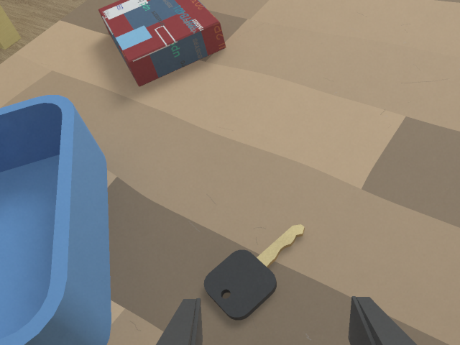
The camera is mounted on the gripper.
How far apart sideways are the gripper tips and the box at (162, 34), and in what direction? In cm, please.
Close to 5.8 centimeters left.

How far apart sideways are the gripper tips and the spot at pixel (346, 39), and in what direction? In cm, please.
Close to 5.8 centimeters right.

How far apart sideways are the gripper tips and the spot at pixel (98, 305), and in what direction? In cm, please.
Close to 6.6 centimeters left.

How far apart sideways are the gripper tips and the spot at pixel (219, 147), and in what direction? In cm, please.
Close to 1.9 centimeters left.

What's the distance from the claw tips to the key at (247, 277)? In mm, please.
roughly 60 millimeters

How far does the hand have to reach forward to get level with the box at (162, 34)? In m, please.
I'd say 0.196 meters.

